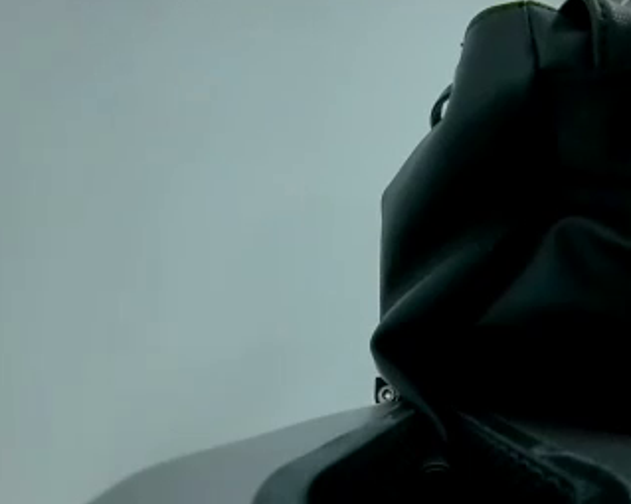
What's the camera depth reading for pixel (250,366), in centimetres? Digits only.
Answer: 46.9
Camera-to-pixel (232,78) range, in centimetres? Digits only.
Answer: 54.2
How much distance separates the camera from pixel (238,97), in centimetres? Digits only.
Answer: 53.5
what depth is pixel (329,283) at
(in centimetres) Digits only.
Answer: 48.7
dist pixel (285,398) to pixel (214,52), in centimetres? Digits only.
Answer: 63.4
Estimate how far from the lens pixel (285,398) is. (in centimetres) Digits only.
Answer: 45.8
